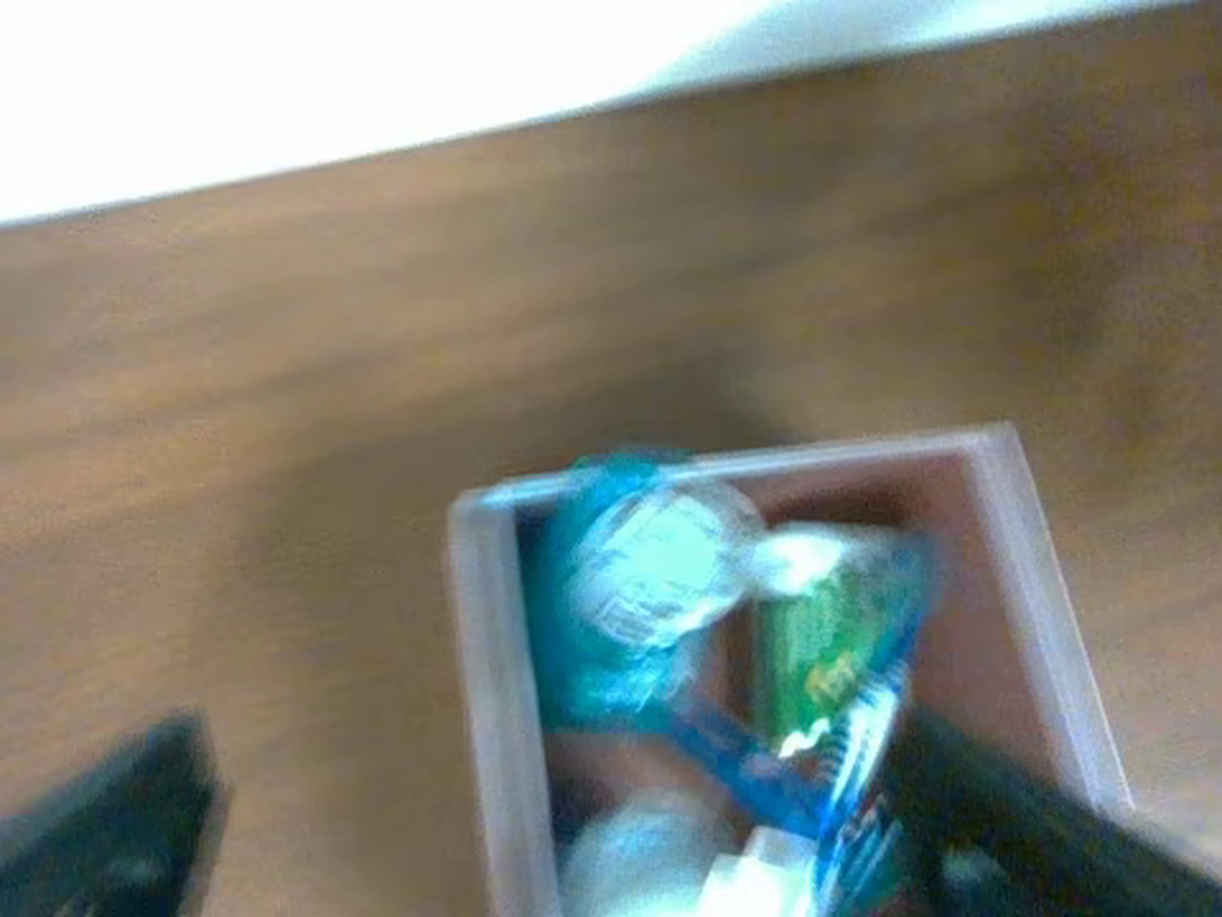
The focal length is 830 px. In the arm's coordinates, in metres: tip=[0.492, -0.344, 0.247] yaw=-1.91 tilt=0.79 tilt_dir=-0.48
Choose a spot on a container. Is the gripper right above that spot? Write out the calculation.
Container: at (500, 739)
Going straight down, the gripper lands at: (467, 739)
Error right in the picture ≈ 0.006 m
Error up in the picture ≈ 0.000 m
Picture right, in the arm's axes = (cos(yaw), sin(yaw)) = (cos(-1.91), sin(-1.91)) = (-0.333, -0.943)
Picture up, in the arm's axes = (-sin(yaw), cos(yaw)) = (0.943, -0.333)
Move = error right · picture right + error up · picture up = 0.006 · (-0.333, -0.943) + 0.000 · (0.943, -0.333) = (-0.002, -0.006) m
New position = tip + move = (0.492, -0.344) + (-0.002, -0.006) = (0.490, -0.350) m
Length of the move = √((-0.002)² + (-0.006)²) = 0.006 m
Lined up (within 0.02 m)? 0.006 < 0.02, so yes
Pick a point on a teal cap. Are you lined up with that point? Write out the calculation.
Teal cap: at (627, 574)
Going straight down, the gripper lands at: (467, 739)
Error right in the picture ≈ 0.025 m
Error up in the picture ≈ 0.034 m
Picture right, in the arm's axes = (cos(yaw), sin(yaw)) = (cos(-1.91), sin(-1.91)) = (-0.333, -0.943)
Picture up, in the arm's axes = (-sin(yaw), cos(yaw)) = (0.943, -0.333)
Move = error right · picture right + error up · picture up = 0.025 · (-0.333, -0.943) + 0.034 · (0.943, -0.333) = (0.024, -0.035) m
New position = tip + move = (0.492, -0.344) + (0.024, -0.035) = (0.516, -0.379) m
Length of the move = √(0.024² + (-0.035)²) = 0.042 m
Lined up (within 0.02 m)? 0.042 ≥ 0.02, so no
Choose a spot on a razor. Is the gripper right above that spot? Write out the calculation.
Razor: at (729, 750)
Going straight down, the gripper lands at: (467, 739)
Error right in the picture ≈ 0.107 m
Error up in the picture ≈ -0.004 m
Picture right, in the arm's axes = (cos(yaw), sin(yaw)) = (cos(-1.91), sin(-1.91)) = (-0.333, -0.943)
Picture up, in the arm's axes = (-sin(yaw), cos(yaw)) = (0.943, -0.333)
Move = error right · picture right + error up · picture up = 0.107 · (-0.333, -0.943) + (-0.004) · (0.943, -0.333) = (-0.039, -0.100) m
New position = tip + move = (0.492, -0.344) + (-0.039, -0.100) = (0.453, -0.444) m
Length of the move = √((-0.039)² + (-0.100)²) = 0.107 m
Lined up (within 0.02 m)? 0.107 ≥ 0.02, so no
